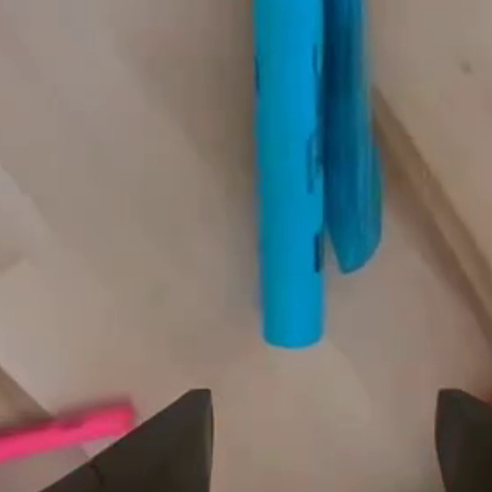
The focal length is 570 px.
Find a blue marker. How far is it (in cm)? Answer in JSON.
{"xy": [306, 157], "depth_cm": 14.1}
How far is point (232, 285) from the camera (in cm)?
17.3
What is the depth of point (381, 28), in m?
0.144
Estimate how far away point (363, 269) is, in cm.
17.2
